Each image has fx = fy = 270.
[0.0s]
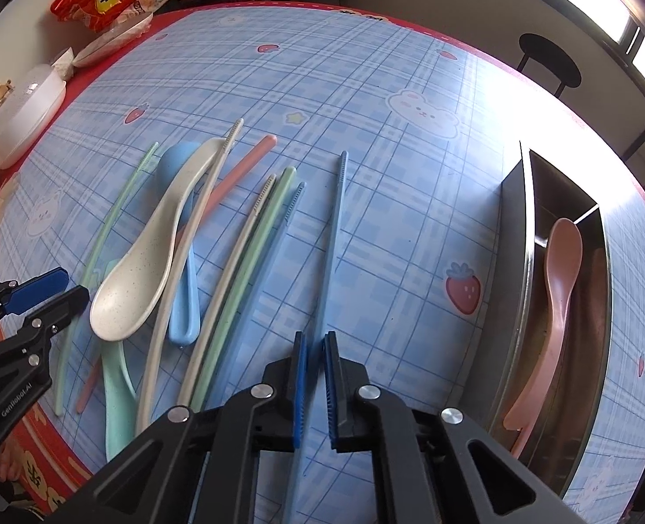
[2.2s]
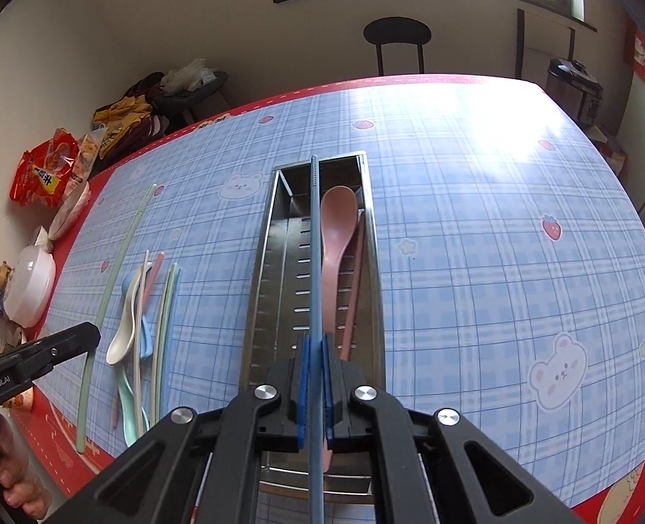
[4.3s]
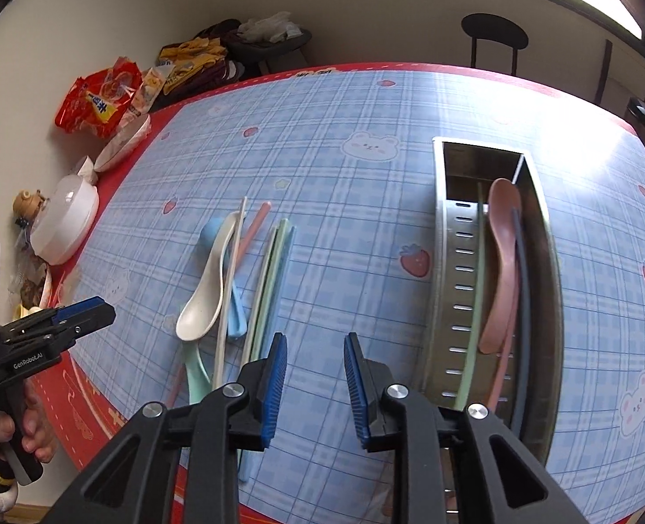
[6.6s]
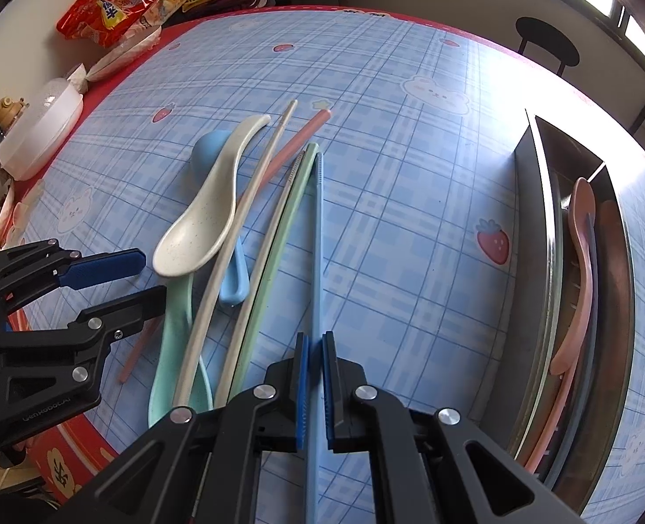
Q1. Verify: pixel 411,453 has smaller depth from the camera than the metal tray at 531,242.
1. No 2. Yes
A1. 2

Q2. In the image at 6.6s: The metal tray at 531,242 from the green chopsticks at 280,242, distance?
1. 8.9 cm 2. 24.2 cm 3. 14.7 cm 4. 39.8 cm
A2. 3

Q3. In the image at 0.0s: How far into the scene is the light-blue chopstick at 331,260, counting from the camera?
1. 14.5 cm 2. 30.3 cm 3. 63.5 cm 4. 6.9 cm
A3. 1

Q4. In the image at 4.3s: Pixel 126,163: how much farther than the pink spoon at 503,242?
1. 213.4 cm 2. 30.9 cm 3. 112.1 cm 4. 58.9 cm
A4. 2

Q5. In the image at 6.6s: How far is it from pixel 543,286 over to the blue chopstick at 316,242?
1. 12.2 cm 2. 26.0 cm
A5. 1

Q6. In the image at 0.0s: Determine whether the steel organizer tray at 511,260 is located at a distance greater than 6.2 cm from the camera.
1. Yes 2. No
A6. 1

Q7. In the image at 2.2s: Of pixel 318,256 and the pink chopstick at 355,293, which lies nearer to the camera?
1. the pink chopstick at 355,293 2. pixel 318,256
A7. 2

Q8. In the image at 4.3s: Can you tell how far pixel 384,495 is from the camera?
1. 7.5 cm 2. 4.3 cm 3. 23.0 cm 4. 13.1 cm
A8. 4

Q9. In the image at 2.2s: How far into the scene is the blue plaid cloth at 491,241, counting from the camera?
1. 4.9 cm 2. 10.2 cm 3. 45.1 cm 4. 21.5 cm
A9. 4

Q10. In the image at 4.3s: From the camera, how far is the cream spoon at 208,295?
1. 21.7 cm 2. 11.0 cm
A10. 1

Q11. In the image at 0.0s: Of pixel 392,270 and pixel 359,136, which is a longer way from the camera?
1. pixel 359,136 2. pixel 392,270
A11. 1

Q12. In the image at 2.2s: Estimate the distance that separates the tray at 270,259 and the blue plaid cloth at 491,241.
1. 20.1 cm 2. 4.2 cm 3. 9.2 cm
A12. 1

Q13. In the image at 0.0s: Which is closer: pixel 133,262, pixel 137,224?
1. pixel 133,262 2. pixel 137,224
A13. 1

